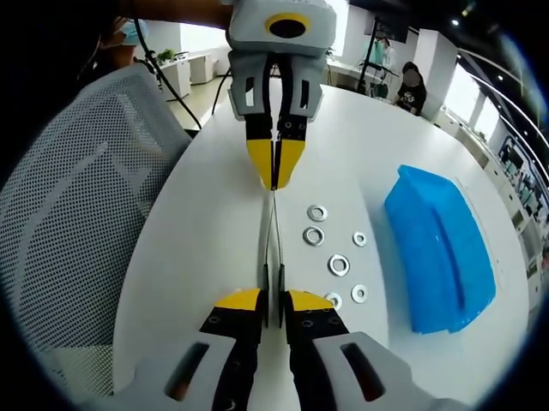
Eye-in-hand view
Please tell me the depth of the surface at (307, 176) as seen from the camera. Report lengths in inches. Just the number.
8.0
So how much further back is the surface at (311, 265) than the surface at (336, 332), then, in inches? Just the number.
3.1
how far is the surface at (311, 265) from the surface at (303, 160) in real life
Report lengths in inches. Just the number.
5.3
Depth order question: does the surface at (303, 160) come after the surface at (316, 98) going away from the camera? Answer yes or no.
yes
What's the distance between the surface at (336, 332) and the surface at (307, 176), in inches? Just the number.
6.7
